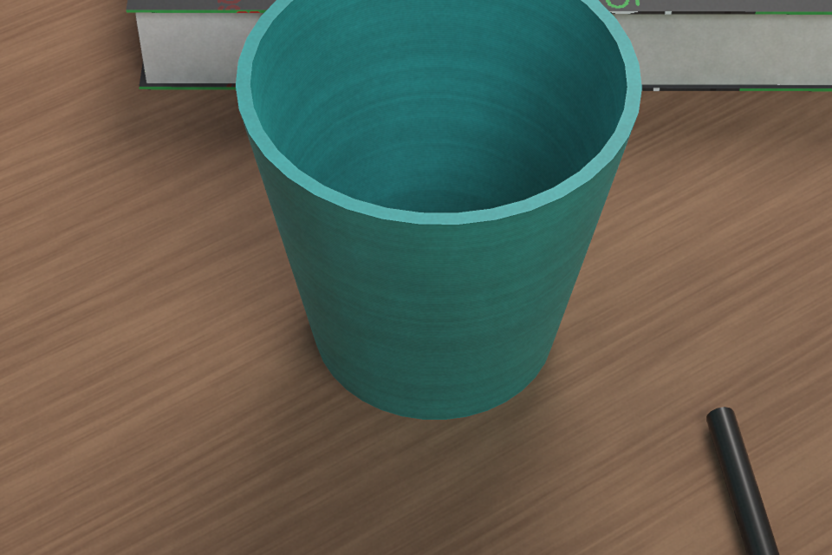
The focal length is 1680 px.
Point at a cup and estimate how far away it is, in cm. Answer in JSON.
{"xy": [437, 147], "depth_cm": 40.7}
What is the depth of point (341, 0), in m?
0.372
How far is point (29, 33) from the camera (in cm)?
47.7
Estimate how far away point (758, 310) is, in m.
0.412
